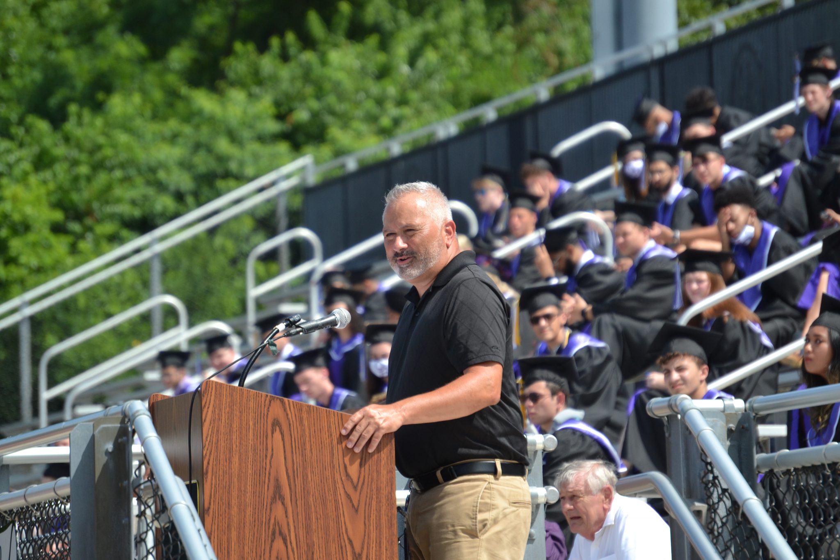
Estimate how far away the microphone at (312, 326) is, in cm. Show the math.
Opposite edges: (286, 329), (351, 318)
Actual size across the view ~ 19.0 cm
Size in the image = sqrt((351 - 286)**2 + (329 - 318)**2) = 66 px
Focal length ~ 2490 px
Depth = focal length * actual size / size in the image = 2490 * 19.0 / 66 = 716.8 cm
